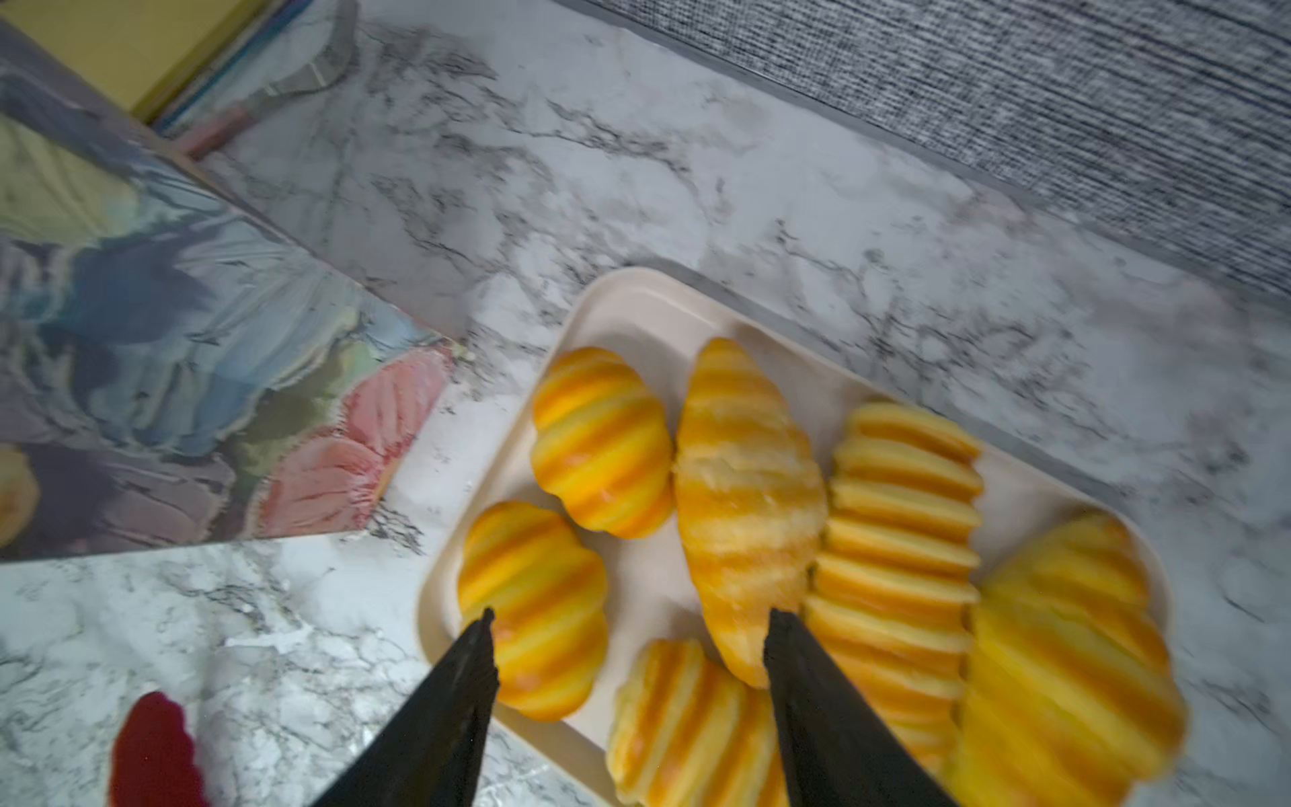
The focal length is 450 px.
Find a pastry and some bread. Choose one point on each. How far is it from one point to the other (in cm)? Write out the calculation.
Pastry: pixel (602, 449), depth ≈ 19.5 cm
Bread: pixel (746, 472), depth ≈ 18.4 cm
Difference in the image plane ≈ 6.0 cm
Depth difference = 19.5 − 18.4 = 1.1 cm
Distance = √(difference in the image plane² + depth difference²) = √(6.0² + 1.1²) = 6.1 cm
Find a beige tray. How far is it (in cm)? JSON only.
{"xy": [643, 315], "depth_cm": 25.3}
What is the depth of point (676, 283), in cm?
24.5
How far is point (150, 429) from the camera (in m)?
0.134
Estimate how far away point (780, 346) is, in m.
0.237
